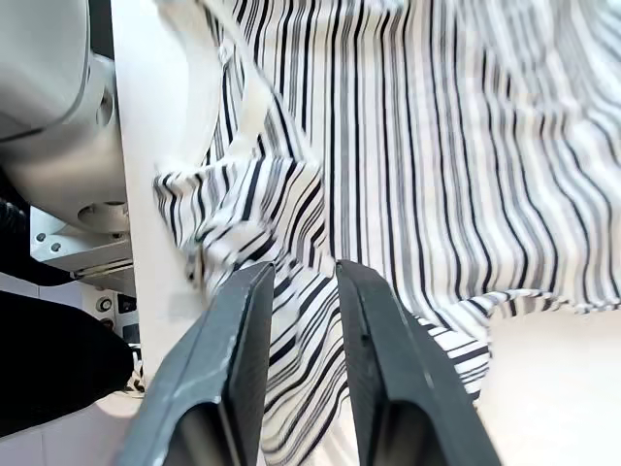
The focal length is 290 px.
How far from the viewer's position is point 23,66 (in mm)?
138

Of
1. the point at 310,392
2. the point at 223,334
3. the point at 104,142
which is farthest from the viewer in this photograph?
the point at 104,142

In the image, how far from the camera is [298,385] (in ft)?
0.478

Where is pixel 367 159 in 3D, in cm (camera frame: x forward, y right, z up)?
(20.0, 4.0, 6.1)

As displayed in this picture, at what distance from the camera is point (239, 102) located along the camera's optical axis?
20.1 cm

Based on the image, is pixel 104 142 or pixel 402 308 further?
pixel 104 142

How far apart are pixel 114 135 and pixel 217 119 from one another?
72 mm

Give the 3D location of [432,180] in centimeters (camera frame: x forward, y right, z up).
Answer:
(19.4, 8.2, 4.6)

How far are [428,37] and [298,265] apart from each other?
199 mm

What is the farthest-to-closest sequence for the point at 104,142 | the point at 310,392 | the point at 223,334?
the point at 104,142 > the point at 310,392 > the point at 223,334

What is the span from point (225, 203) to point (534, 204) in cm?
19.3

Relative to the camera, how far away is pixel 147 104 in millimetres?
212

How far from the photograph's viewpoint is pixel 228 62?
21.2 centimetres

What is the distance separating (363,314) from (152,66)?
9.87 inches

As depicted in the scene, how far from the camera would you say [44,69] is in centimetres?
14.8

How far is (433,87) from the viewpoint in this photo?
21.1cm

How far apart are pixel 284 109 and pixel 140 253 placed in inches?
5.28

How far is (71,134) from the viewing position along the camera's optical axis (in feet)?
0.596

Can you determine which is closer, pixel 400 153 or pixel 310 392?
pixel 310 392

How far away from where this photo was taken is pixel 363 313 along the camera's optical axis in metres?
0.067

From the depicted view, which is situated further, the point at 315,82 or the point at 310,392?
the point at 315,82

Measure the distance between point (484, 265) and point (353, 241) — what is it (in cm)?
7.9

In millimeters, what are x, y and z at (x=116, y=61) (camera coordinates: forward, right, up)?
(222, -145, 143)
